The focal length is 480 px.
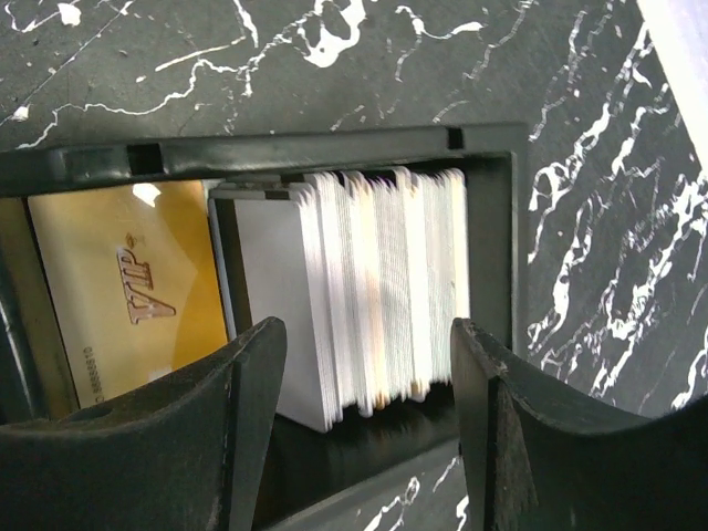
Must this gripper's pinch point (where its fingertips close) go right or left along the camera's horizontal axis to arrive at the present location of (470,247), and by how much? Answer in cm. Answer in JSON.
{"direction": "right", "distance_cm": 4.3}

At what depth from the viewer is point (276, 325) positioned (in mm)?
138

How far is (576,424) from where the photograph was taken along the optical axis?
0.195 feet

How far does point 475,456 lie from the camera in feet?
0.340

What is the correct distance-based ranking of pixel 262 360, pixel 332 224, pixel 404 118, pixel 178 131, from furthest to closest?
pixel 404 118 → pixel 178 131 → pixel 332 224 → pixel 262 360

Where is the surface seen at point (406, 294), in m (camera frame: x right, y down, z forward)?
(0.020, 0.011, 0.180)

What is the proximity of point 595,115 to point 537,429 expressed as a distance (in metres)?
0.292

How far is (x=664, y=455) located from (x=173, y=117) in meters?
0.187

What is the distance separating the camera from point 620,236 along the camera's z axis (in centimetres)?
32.8

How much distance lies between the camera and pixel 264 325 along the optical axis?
0.134 m

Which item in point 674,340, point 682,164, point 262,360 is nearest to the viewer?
point 262,360

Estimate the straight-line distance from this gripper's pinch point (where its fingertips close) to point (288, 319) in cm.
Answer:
3.7

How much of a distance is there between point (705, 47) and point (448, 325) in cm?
28.0

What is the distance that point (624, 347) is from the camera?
13.99 inches

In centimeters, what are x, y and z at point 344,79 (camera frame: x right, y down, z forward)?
(-0.4, -8.2, 21.2)

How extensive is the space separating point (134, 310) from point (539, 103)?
0.234 meters

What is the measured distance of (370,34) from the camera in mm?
214

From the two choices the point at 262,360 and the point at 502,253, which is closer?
the point at 262,360

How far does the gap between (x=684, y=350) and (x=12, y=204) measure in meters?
0.479

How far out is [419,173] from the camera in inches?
6.97

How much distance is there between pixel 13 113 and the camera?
6.39 inches

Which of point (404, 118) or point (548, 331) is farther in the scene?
point (548, 331)

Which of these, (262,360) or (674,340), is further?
(674,340)

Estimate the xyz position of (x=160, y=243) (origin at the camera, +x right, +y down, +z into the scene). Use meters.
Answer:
(-0.070, -0.008, 0.181)

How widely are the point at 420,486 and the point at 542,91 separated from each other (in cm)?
24.0

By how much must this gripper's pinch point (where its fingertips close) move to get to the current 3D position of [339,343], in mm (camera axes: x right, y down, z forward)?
(-9, 8, 21)

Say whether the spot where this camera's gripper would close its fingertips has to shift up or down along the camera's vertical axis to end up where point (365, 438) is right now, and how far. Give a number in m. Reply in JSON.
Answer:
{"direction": "down", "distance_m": 0.044}
